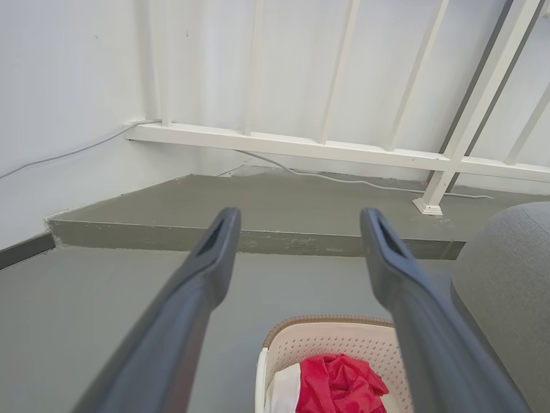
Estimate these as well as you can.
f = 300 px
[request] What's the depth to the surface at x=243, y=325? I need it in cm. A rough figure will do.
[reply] The depth is 61 cm.
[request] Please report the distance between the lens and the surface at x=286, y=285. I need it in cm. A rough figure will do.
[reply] About 71 cm from the camera.
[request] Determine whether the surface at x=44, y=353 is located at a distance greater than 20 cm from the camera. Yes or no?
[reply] Yes.
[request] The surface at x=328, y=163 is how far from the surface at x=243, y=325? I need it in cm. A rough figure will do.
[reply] Around 62 cm.
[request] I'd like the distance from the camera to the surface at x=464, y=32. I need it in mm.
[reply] Maybe 839 mm.
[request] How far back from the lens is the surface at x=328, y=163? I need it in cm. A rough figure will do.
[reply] About 102 cm.
